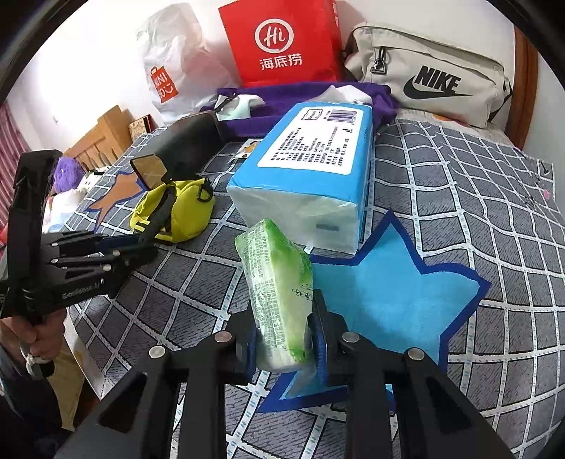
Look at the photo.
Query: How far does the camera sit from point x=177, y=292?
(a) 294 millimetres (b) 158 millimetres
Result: b
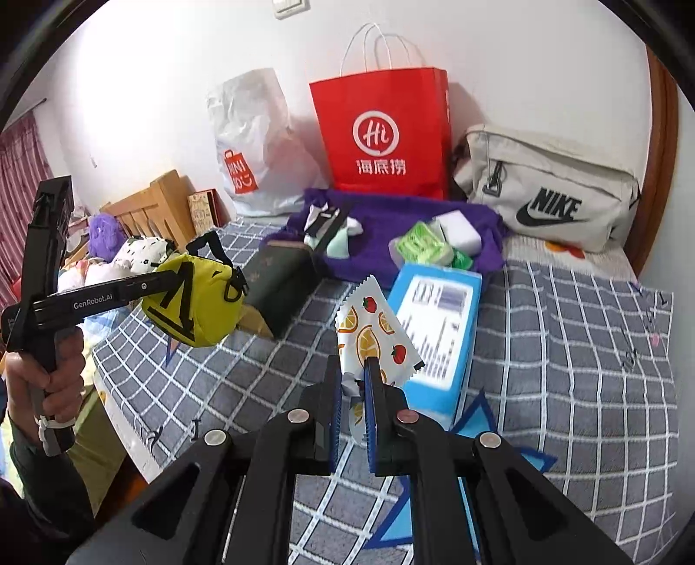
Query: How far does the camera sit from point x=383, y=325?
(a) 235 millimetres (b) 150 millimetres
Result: b
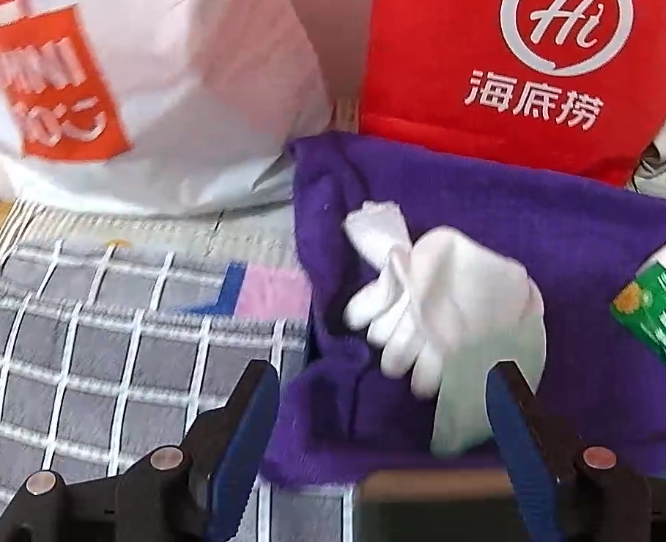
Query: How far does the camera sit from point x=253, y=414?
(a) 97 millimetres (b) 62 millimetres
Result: a
